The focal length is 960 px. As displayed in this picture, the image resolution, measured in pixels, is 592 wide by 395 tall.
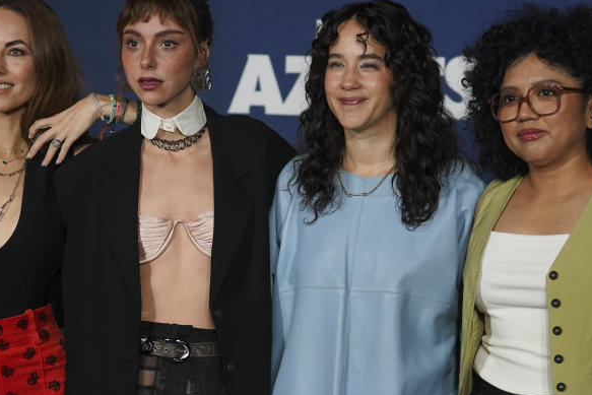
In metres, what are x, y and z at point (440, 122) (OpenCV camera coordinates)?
(0.37, -0.19, 2.49)

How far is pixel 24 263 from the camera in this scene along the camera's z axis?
2662mm

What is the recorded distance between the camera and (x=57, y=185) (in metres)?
2.72

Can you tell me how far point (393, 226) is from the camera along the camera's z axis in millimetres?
2382

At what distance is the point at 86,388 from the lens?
8.09 feet

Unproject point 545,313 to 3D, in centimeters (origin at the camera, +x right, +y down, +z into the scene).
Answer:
(59, 27, 227)

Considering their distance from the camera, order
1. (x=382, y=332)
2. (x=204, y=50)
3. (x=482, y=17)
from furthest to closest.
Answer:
(x=482, y=17)
(x=204, y=50)
(x=382, y=332)

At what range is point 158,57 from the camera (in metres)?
2.61

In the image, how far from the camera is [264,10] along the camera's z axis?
13.1ft

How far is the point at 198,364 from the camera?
2432 millimetres

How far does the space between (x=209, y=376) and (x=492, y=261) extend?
0.76 m

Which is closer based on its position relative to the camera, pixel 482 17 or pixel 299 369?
pixel 299 369

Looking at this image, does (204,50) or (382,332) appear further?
(204,50)

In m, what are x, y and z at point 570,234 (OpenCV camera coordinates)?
(0.65, 0.09, 2.28)

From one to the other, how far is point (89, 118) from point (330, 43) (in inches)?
30.8

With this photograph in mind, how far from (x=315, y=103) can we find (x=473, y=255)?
1.98 ft

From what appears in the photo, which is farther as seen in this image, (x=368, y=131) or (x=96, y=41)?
(x=96, y=41)

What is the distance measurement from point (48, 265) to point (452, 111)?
1.88 metres

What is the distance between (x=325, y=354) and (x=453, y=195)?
0.53m

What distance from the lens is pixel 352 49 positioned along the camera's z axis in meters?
2.47

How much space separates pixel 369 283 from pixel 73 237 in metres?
0.84

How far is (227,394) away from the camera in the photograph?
2.44m

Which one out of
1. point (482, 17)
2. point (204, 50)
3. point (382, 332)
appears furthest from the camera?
point (482, 17)
